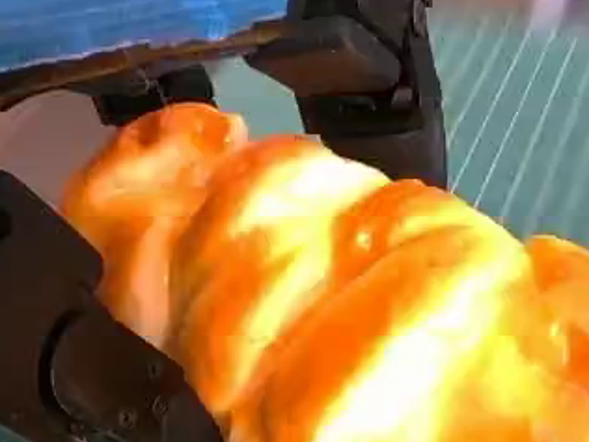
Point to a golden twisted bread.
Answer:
(392, 362)

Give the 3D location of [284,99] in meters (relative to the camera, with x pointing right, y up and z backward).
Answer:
(-0.005, 0.055, -0.328)

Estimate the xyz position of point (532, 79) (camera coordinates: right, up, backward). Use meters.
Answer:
(0.102, 0.061, -0.312)

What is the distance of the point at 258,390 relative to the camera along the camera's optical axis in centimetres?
10.8

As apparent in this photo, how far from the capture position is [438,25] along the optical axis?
35.5cm

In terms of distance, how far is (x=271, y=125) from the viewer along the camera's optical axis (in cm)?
31.6

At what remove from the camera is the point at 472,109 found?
12.00 inches

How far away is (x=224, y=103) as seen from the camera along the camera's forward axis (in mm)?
332

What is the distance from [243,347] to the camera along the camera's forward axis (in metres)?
0.11

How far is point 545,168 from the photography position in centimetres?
27.3

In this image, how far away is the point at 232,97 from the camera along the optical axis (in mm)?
335
